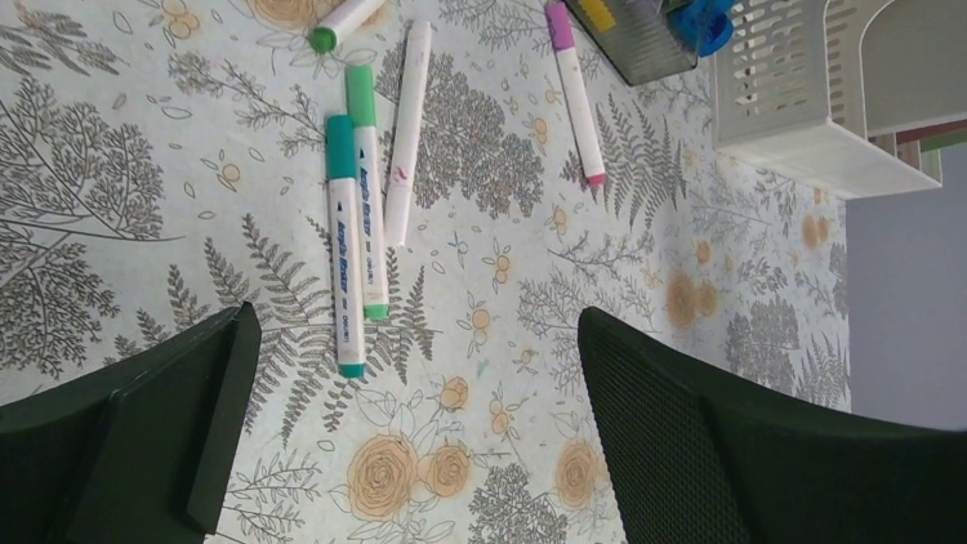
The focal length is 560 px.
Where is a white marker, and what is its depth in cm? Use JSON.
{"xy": [418, 40], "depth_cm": 29.3}
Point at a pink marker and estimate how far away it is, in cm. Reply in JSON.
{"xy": [578, 102], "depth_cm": 36.8}
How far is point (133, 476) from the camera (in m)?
0.085
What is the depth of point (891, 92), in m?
0.475
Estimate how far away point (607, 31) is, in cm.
38.5
